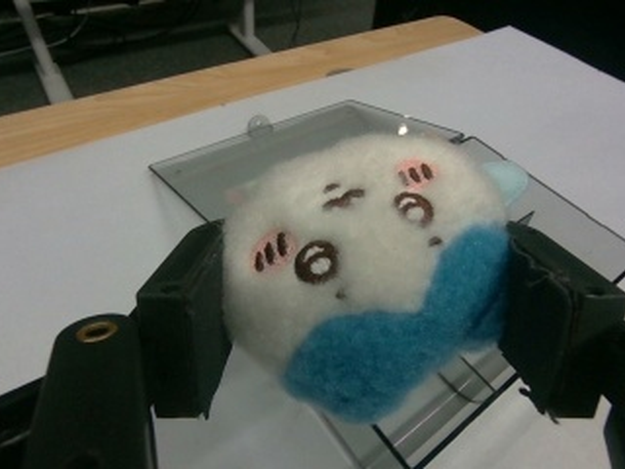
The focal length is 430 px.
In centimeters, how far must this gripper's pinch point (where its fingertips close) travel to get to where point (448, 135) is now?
28.4

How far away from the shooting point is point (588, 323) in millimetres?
62

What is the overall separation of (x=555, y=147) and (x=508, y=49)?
19.2 cm

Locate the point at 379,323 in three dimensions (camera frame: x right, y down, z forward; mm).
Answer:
(11, 15, 70)

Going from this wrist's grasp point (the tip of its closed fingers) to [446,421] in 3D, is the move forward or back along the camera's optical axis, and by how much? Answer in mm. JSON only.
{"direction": "forward", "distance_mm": 85}

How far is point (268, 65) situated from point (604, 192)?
340 mm

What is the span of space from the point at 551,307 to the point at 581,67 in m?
0.530

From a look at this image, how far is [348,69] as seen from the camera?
46.2 centimetres

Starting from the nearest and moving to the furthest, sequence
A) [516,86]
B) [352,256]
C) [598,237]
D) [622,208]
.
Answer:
[352,256] < [598,237] < [622,208] < [516,86]

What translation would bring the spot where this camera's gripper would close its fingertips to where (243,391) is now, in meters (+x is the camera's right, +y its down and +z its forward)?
(-0.045, 0.067, 0.089)

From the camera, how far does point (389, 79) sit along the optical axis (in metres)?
0.420

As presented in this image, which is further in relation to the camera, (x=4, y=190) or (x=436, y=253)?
(x=4, y=190)

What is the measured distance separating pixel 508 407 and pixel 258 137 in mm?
249

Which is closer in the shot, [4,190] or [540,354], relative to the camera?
[540,354]

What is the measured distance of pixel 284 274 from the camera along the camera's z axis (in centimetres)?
7.4

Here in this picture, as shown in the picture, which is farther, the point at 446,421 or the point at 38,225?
the point at 38,225

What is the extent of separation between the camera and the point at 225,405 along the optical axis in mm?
197

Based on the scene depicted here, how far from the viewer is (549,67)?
469mm

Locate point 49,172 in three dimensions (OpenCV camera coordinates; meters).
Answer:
(-0.179, -0.042, 0.292)

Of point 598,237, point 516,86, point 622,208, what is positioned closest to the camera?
point 598,237

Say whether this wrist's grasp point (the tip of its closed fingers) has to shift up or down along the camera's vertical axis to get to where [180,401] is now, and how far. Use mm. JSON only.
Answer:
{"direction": "down", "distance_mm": 22}

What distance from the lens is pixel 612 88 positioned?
17.60 inches

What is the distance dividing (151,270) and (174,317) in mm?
189

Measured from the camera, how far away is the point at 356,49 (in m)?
0.497

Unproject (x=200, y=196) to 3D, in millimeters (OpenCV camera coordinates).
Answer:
(-75, -26, 287)

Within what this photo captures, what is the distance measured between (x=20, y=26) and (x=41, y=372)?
209.2 cm

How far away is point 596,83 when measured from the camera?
17.86 inches
